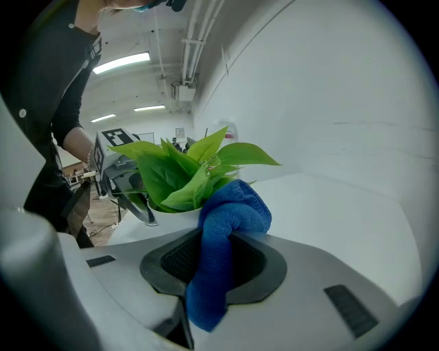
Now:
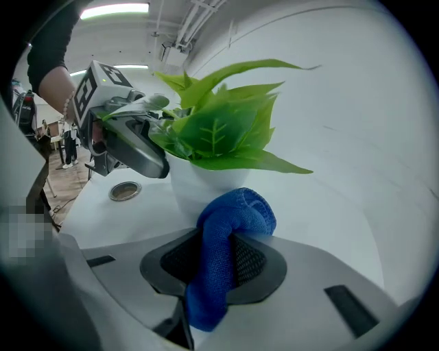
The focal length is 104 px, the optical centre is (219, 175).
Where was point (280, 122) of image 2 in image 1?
[291, 132]
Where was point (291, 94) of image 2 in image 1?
[294, 101]
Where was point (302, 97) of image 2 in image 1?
[305, 101]
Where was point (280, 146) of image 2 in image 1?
[298, 155]
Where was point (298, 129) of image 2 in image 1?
[311, 134]
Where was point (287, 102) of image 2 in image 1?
[293, 110]
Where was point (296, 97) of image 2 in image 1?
[299, 102]
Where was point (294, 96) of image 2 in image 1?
[297, 102]
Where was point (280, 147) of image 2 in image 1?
[298, 157]
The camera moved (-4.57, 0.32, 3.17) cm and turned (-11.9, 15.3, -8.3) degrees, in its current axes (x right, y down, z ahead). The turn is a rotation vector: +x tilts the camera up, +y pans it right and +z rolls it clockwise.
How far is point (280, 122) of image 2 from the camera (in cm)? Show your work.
Match in image 1: (291, 132)
Lens distortion: too large to triangulate
Depth: about 61.2 cm
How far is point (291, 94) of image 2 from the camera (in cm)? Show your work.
Match in image 1: (294, 101)
Lens distortion: too large to triangulate
Depth: about 49.8 cm
